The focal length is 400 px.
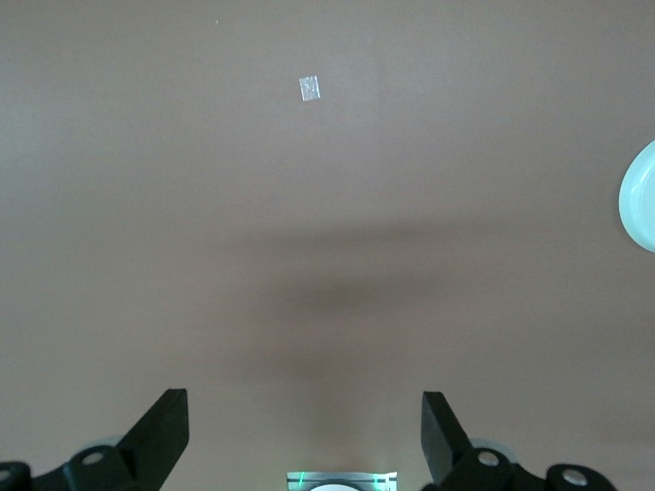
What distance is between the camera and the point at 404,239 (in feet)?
1.910

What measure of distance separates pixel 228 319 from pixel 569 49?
612 mm

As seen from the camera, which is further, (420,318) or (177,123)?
(420,318)

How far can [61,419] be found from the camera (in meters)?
0.708

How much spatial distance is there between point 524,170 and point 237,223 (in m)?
0.416

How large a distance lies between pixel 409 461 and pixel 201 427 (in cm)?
36.8

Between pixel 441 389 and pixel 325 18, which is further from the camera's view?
pixel 441 389

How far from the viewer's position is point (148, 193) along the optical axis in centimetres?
59.1

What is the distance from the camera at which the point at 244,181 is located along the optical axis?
1.893 ft

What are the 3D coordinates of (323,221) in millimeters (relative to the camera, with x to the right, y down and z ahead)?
(-10, -42, 584)

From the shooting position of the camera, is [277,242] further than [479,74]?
Yes

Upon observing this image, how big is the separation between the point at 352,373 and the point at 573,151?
460 mm

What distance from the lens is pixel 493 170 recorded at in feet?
1.802

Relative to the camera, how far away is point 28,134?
580 mm

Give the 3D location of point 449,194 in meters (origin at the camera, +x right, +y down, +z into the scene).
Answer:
(0.169, -0.078, 0.561)

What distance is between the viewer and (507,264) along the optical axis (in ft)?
1.910

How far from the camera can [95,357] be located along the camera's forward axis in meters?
0.670
